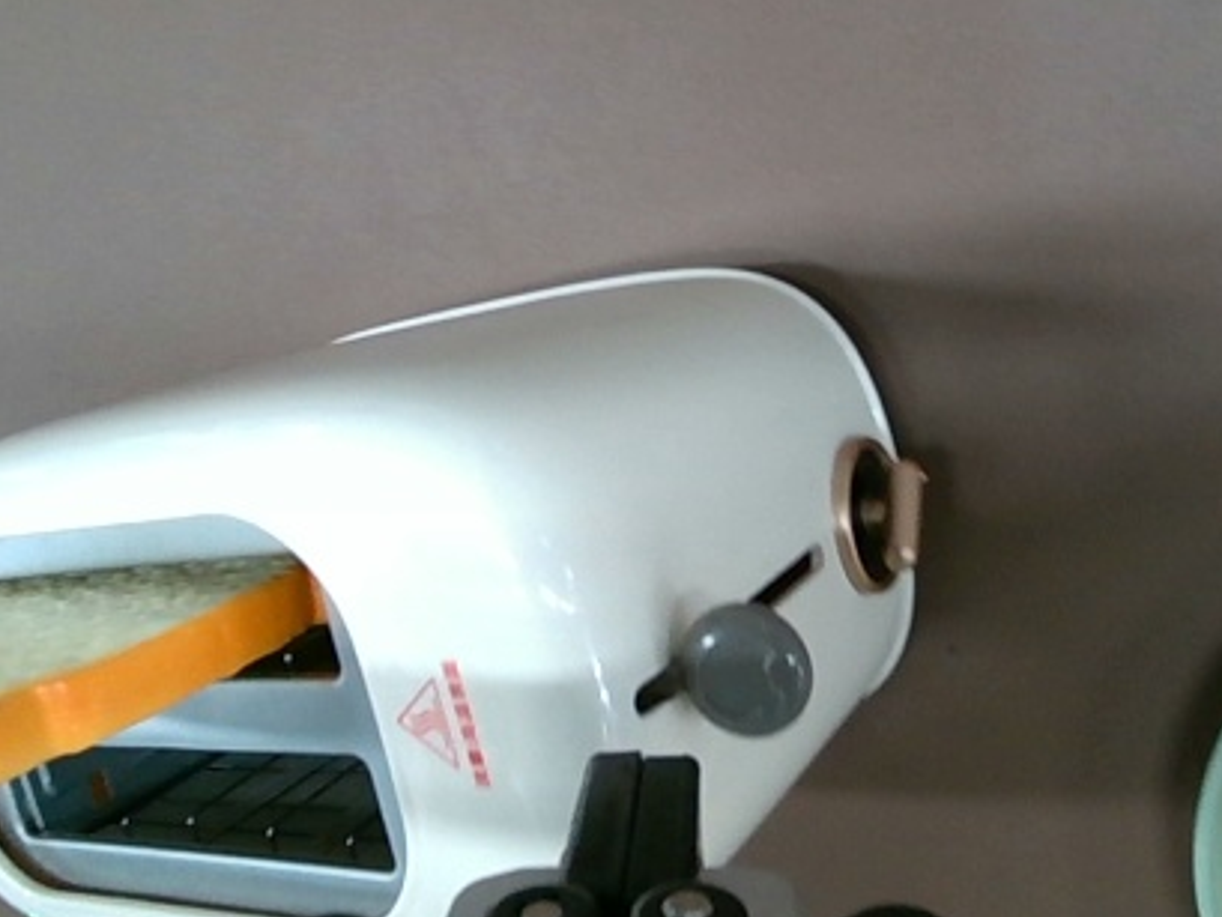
**Find the distance between the bronze-rimmed dial at x=879, y=515 and the grey round lever button at x=745, y=667.
A. 49mm
B. 97mm**
B

**40mm wide hole, the grey round lever button pass or not
A. No
B. Yes**
B

**So how far is the red triangle at x=446, y=727 from the toaster at x=566, y=464?
A. 100mm
B. 51mm
C. 199mm**
B

